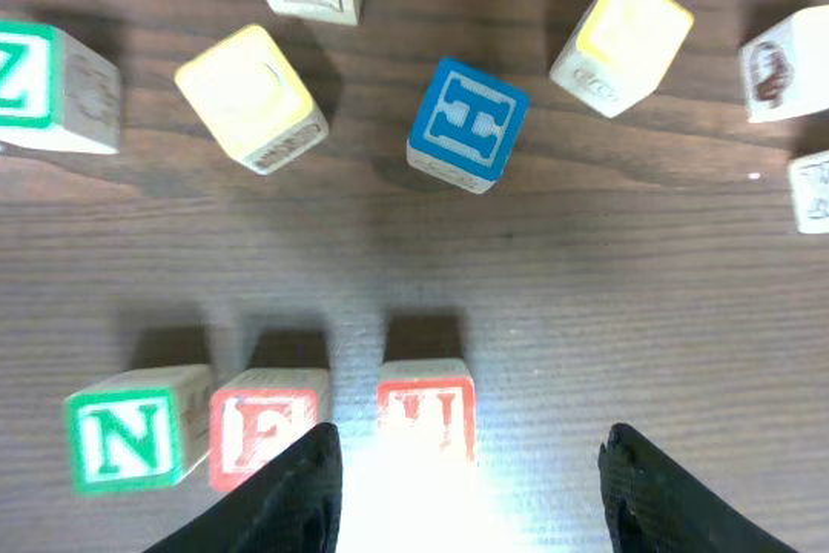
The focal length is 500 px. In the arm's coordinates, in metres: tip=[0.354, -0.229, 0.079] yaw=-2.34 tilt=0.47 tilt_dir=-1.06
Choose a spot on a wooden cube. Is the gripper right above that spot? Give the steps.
Wooden cube: at (817, 62)
Spot straight below the gripper: (436, 384)
Offset right in the picture ≈ 0.126 m
Offset up in the picture ≈ 0.107 m
Picture right, in the arm's axes = (cos(yaw), sin(yaw)) = (cos(-2.34), sin(-2.34)) = (-0.696, -0.718)
Picture up, in the arm's axes = (-sin(yaw), cos(yaw)) = (0.718, -0.696)
Move = offset right × picture right + offset up × picture up = 0.126 × (-0.696, -0.718) + 0.107 × (0.718, -0.696) = (-0.011, -0.165) m
Target = tip + move = (0.354, -0.229) + (-0.011, -0.165) = (0.343, -0.394) m
Distance to move = √((-0.011)² + (-0.165)²) = 0.165 m
Lined up (within 0.02 m)? 0.165 ≥ 0.02, so no
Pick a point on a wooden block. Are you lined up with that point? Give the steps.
Wooden block: at (137, 415)
Spot straight below the gripper: (436, 384)
Offset right in the picture ≈ -0.086 m
Offset up in the picture ≈ -0.009 m
Picture right, in the arm's axes = (cos(yaw), sin(yaw)) = (cos(-2.34), sin(-2.34)) = (-0.696, -0.718)
Picture up, in the arm's axes = (-sin(yaw), cos(yaw)) = (0.718, -0.696)
Move = offset right × picture right + offset up × picture up = -0.086 × (-0.696, -0.718) + (-0.009) × (0.718, -0.696) = (0.053, 0.068) m
Target = tip + move = (0.354, -0.229) + (0.053, 0.068) = (0.407, -0.161) m
Distance to move = √(0.053² + 0.068²) = 0.086 m
Lined up (within 0.02 m)? 0.086 ≥ 0.02, so no
